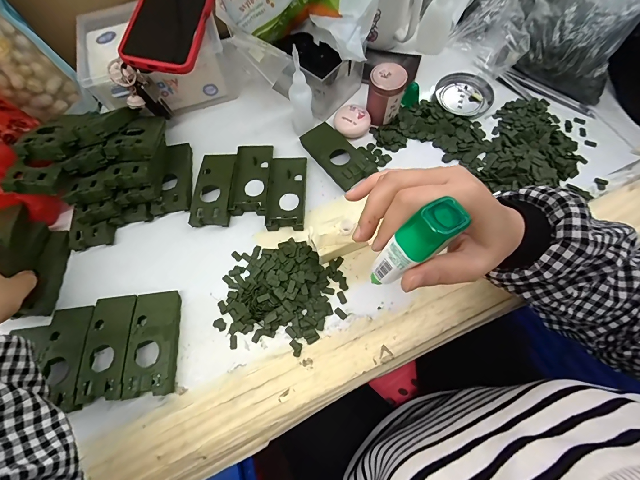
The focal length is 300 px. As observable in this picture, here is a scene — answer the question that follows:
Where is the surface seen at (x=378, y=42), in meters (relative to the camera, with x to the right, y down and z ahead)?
(0.090, -0.300, 0.451)

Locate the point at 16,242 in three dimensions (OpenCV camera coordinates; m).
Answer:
(-0.341, 0.002, 0.333)

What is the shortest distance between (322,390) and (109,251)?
305mm

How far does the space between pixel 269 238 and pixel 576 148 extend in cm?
41.5

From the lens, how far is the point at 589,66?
0.38 m

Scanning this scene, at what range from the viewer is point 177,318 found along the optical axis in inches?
12.71

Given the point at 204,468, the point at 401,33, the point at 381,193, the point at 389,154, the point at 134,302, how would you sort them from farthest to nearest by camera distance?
the point at 401,33
the point at 389,154
the point at 134,302
the point at 204,468
the point at 381,193

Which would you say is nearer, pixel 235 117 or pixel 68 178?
pixel 68 178

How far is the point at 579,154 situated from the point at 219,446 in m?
0.55

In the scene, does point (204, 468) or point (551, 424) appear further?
point (204, 468)

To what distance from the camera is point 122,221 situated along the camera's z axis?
37.0 centimetres

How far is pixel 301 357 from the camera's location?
1.026ft

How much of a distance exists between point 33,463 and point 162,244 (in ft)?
0.73

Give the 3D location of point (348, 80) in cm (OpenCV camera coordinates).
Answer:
(4.1, -23.0, 42.7)

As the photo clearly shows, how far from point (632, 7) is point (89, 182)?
67.3cm

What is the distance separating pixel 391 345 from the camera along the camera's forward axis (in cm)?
31.2

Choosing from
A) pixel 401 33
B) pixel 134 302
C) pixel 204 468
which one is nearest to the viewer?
pixel 204 468

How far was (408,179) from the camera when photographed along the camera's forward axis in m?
0.19

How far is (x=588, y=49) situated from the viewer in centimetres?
37.4

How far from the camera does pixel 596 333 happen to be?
0.28 metres

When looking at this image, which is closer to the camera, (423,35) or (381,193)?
(381,193)

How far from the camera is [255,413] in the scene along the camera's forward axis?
29.1cm
